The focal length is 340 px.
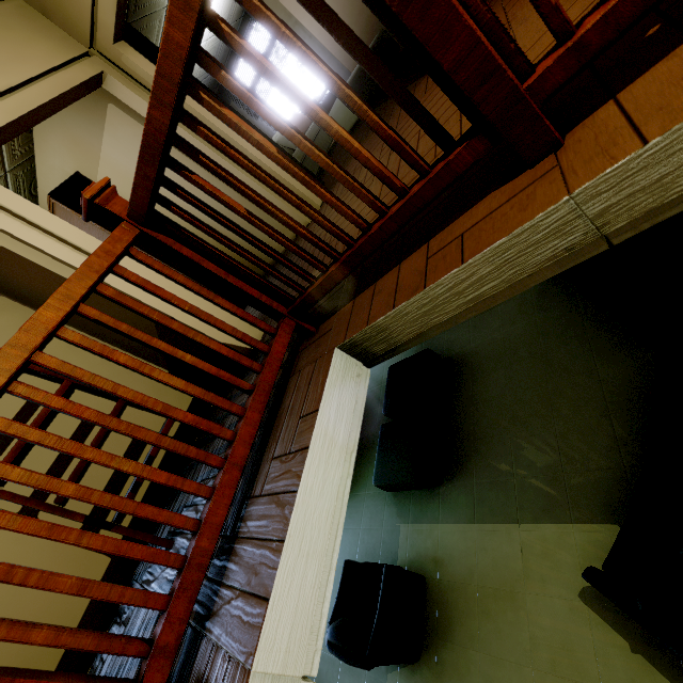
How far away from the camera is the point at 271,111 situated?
97 cm

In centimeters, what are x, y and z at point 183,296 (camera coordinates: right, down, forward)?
(-117, -33, 252)

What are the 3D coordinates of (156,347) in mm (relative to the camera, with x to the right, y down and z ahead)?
(-690, 22, 1272)

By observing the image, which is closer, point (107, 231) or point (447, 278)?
point (447, 278)

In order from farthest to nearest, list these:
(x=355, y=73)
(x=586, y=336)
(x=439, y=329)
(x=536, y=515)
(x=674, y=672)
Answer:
(x=355, y=73) → (x=586, y=336) → (x=536, y=515) → (x=674, y=672) → (x=439, y=329)

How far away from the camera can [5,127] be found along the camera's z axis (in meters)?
2.28

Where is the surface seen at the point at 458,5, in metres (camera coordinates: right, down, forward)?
(0.24, -0.70, 0.71)

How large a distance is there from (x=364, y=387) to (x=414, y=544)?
3717mm

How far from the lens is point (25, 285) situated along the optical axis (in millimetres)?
2316

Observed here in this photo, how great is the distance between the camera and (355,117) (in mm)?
4414

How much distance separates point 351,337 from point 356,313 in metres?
0.13

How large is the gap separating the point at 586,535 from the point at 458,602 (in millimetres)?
1464

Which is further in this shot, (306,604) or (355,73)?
(355,73)

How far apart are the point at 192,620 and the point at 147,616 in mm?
673

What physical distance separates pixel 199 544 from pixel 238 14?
993cm

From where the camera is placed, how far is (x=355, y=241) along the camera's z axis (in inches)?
50.5

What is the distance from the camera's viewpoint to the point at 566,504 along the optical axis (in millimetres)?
3133

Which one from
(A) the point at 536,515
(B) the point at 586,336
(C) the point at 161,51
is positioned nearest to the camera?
(C) the point at 161,51

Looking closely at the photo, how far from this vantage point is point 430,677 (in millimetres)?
3342

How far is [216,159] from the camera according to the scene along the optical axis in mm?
3316

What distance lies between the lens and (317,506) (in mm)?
1109

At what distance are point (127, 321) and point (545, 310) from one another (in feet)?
15.0

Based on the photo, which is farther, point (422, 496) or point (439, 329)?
point (422, 496)
